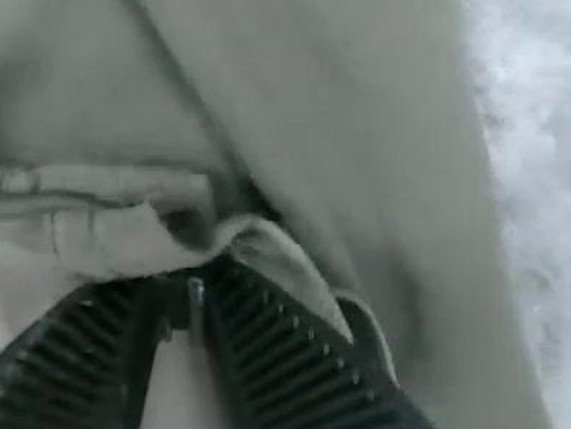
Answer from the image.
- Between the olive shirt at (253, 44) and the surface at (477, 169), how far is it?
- 51 millimeters
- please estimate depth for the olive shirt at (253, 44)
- 118 millimeters
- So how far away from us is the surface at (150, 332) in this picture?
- 115 millimeters
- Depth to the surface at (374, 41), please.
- 118 millimeters
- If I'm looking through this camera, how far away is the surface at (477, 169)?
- 134 millimeters
